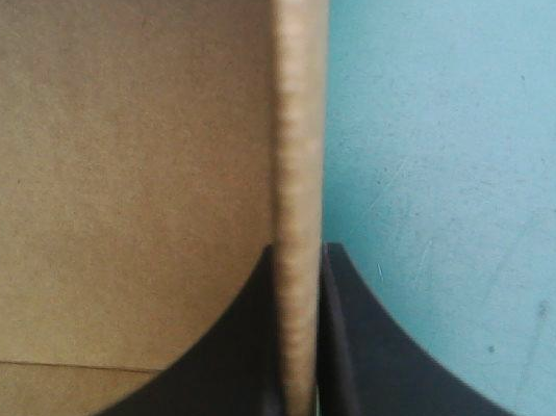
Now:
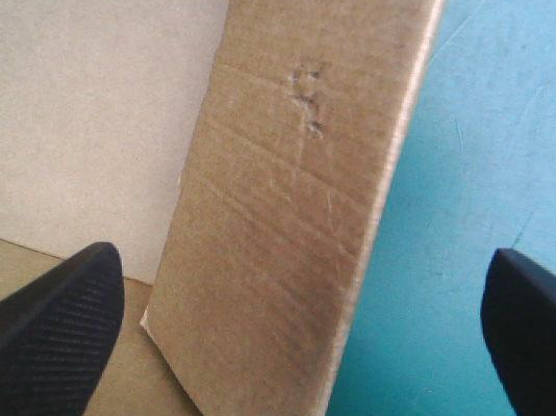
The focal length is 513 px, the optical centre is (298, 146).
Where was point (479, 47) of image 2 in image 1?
[393, 215]
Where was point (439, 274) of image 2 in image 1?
hidden
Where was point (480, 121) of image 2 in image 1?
[397, 264]
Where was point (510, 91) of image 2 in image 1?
[415, 244]
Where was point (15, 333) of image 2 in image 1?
on the gripper
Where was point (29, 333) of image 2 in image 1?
on the gripper
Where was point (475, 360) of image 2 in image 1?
out of view
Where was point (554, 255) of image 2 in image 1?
[455, 366]
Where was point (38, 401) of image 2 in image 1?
on the gripper
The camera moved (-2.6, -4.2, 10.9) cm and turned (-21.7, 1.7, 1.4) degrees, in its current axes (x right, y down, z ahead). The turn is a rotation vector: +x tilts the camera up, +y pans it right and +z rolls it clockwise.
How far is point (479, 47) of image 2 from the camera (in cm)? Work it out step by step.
Match in image 1: (393, 215)
Lens distortion: small
Without the rotation = (393, 215) rotated by (21.7, -1.7, -1.4) degrees = (378, 16)
Disparity in x = 378 − 479 = -101 px
Pixels from centre = 378 − 298 = 80 px
Depth = (focal length × move right − pixels from centre × move ahead) / disparity = (513 × (-2.6) − 80 × 10.9) / (-101) = (-1333.8 − 872) / (-101) = -2205.8 / (-101) = 21.8 cm
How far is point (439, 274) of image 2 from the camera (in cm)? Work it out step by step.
Match in image 1: hidden, so can't triangulate
Depth ≈ 22.9 cm
